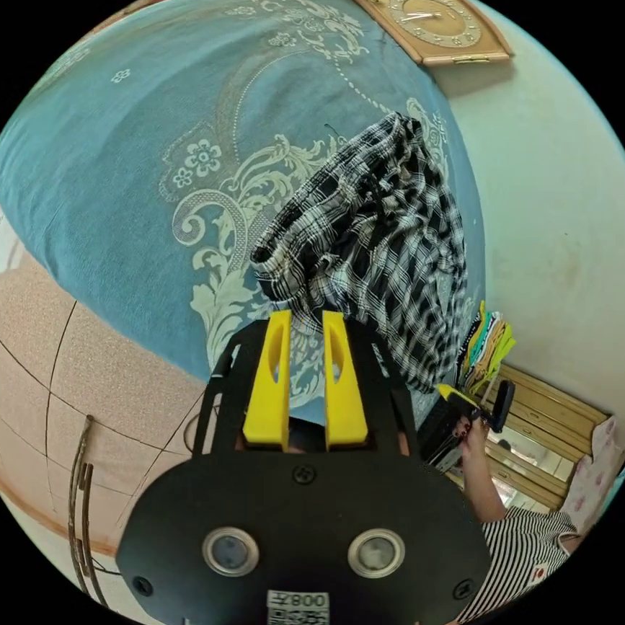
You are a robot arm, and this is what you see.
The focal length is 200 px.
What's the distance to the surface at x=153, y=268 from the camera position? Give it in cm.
19.0 cm
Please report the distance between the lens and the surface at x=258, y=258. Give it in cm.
24.6 cm
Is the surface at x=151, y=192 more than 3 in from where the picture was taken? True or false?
True
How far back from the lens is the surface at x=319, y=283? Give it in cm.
31.5 cm
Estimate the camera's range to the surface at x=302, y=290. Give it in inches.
11.3 in
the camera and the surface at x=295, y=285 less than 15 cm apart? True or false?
False
